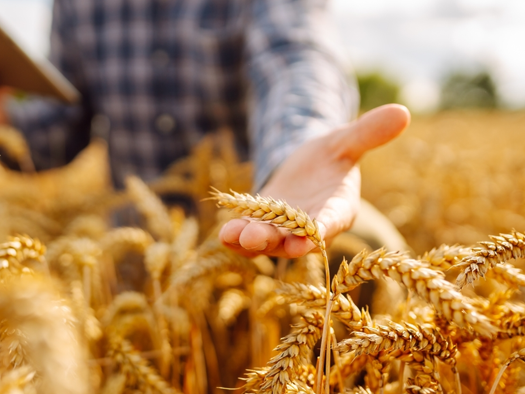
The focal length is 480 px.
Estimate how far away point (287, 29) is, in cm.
52.7
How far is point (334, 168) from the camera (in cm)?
32.6
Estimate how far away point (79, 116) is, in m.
0.841
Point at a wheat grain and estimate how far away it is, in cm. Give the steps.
Pixel: (415, 283)
Opposite edges: (343, 260), (496, 327)
Span in the image = √((496 − 343)² + (327 − 260)²) = 167 px
Physical span ≈ 7.8 cm
Depth = focal length × physical span ÷ span in the image = 480 × 7.8 ÷ 167 = 22.4 cm
